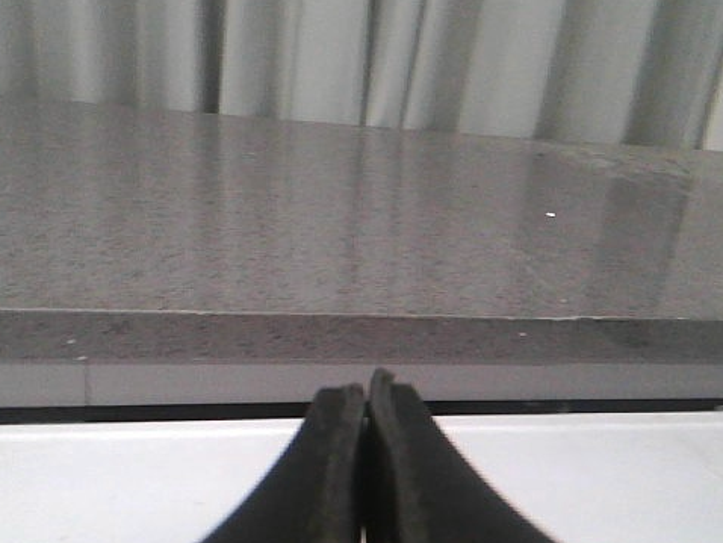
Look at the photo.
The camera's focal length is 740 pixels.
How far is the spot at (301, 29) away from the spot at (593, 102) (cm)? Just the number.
51.1
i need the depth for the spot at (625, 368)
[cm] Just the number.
64.7
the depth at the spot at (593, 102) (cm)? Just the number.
124.5
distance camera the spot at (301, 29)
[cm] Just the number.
107.1
